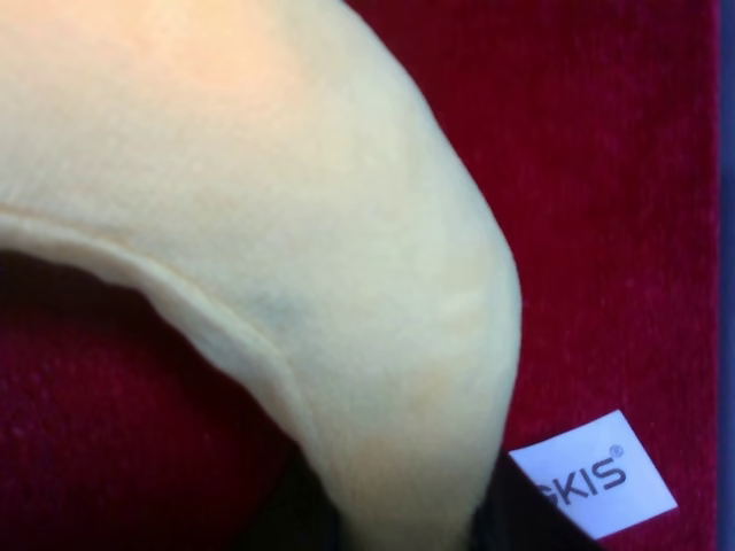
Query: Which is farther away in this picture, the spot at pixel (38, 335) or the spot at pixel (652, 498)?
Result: spot at pixel (652, 498)
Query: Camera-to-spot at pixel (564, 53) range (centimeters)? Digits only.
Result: 12.9
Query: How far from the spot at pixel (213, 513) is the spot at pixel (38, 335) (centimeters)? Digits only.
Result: 4.3
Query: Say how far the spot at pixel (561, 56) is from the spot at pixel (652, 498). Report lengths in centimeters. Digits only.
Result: 8.7
